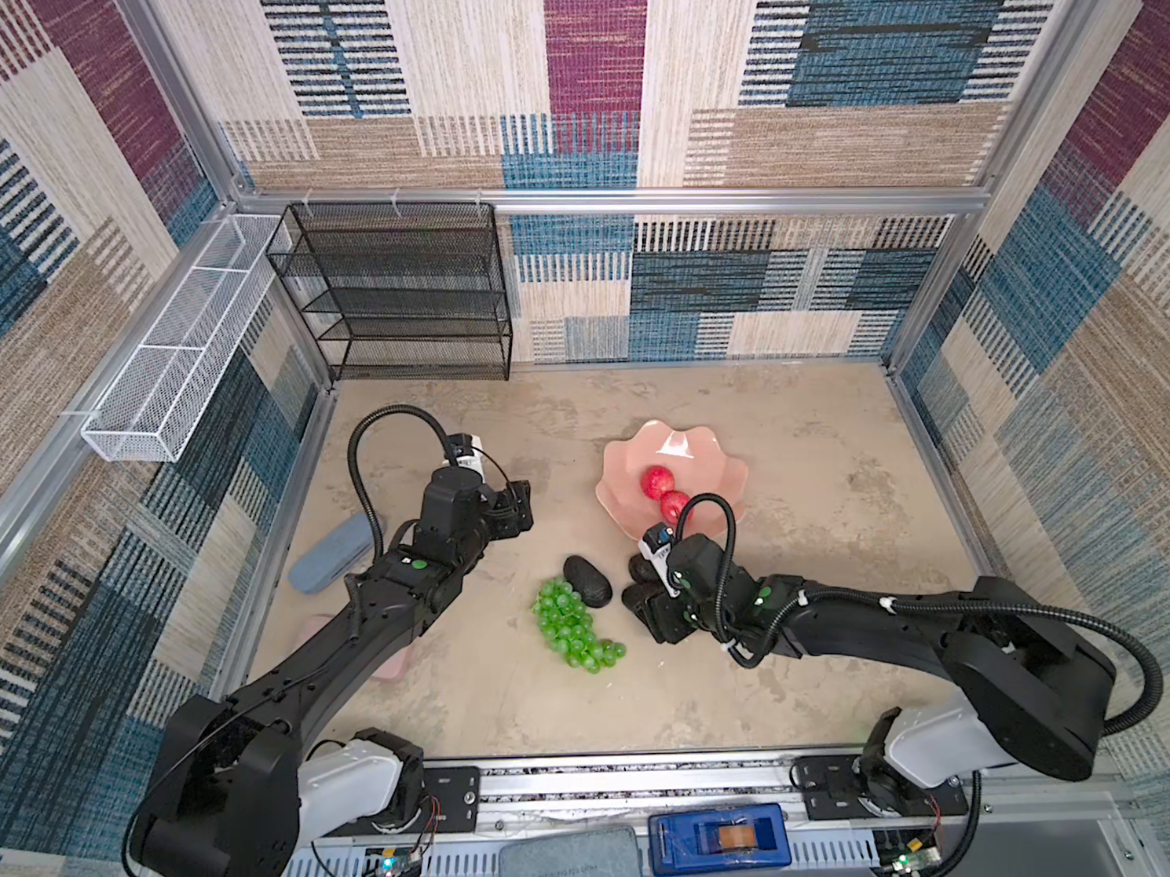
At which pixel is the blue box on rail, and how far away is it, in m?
(751, 836), 0.673 m
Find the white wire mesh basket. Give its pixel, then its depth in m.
(147, 408), 0.718 m
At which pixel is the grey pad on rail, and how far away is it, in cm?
(614, 852), 68.8 cm
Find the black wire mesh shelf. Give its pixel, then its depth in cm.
(393, 290), 112.3 cm
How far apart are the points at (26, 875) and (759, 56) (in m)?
1.261
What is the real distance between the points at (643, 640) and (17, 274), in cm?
85.3
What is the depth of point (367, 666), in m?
0.530
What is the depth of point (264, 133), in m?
0.886
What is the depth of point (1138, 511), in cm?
72.3
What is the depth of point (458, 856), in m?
0.717
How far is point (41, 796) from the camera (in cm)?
61.3
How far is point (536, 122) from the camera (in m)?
0.883
